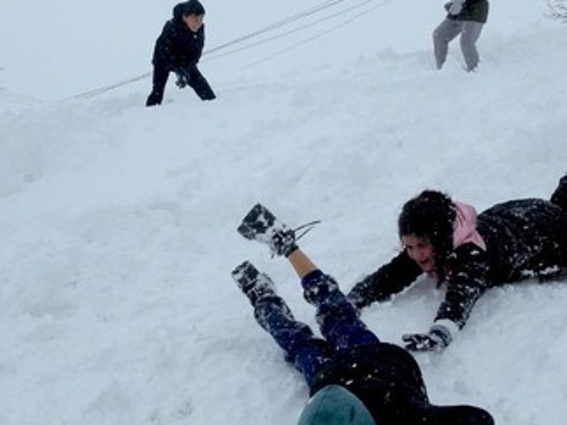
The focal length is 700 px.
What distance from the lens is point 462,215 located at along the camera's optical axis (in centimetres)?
380

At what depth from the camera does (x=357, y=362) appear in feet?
10.2

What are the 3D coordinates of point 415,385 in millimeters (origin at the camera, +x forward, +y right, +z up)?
(3018, 550, -717)

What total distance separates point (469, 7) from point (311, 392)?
598 cm

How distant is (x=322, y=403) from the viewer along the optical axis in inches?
109

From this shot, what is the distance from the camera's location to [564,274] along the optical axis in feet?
13.0

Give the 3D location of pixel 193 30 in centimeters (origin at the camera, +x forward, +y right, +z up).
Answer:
(854, -112, 228)

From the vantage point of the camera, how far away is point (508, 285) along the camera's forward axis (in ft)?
13.1

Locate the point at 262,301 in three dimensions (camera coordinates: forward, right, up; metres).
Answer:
(3.84, -0.12, -0.47)

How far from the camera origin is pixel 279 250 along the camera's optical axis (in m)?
4.13

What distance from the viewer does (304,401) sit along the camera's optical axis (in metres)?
3.54

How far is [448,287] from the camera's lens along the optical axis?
3707 mm

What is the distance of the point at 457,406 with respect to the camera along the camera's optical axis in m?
2.82
